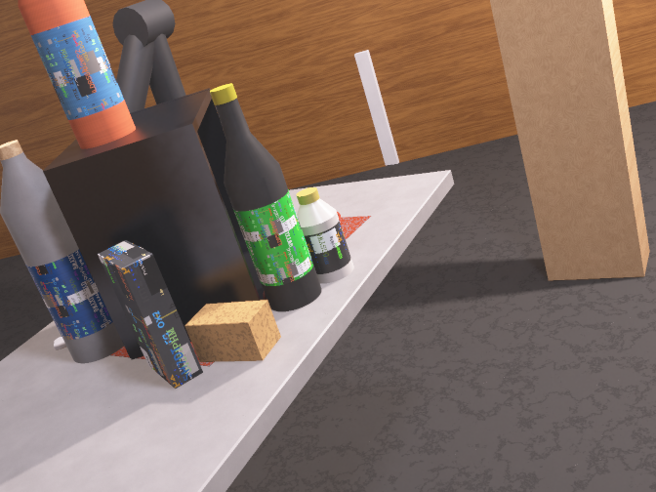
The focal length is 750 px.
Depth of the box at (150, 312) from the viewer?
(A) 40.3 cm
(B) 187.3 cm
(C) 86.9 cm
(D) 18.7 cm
C
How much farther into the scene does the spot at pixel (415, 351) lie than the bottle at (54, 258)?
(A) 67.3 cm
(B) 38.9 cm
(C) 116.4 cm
C
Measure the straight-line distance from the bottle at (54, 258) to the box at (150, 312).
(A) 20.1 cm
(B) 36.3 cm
A
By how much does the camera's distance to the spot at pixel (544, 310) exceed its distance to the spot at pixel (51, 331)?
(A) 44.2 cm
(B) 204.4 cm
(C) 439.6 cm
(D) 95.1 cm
D
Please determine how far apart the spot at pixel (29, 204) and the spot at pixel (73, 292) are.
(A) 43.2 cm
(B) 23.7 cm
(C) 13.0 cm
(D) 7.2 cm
C
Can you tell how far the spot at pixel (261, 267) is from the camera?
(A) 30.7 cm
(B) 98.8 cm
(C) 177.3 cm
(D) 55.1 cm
B
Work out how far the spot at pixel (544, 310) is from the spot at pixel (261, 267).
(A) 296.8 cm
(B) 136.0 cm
B
